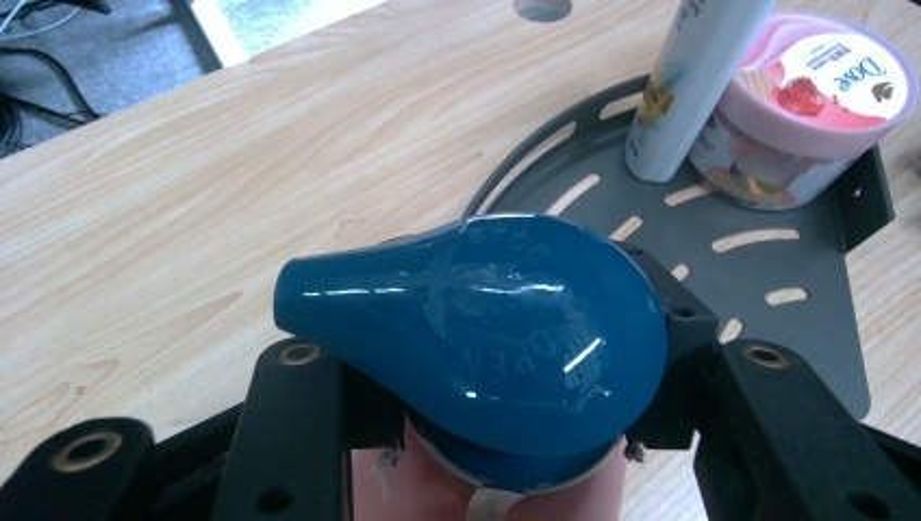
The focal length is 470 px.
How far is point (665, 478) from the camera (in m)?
0.223
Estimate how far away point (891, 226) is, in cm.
28.8
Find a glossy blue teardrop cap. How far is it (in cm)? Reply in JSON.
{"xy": [494, 313], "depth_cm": 7.0}
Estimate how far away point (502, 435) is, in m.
0.068
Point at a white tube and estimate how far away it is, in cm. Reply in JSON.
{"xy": [717, 24], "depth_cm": 21.0}
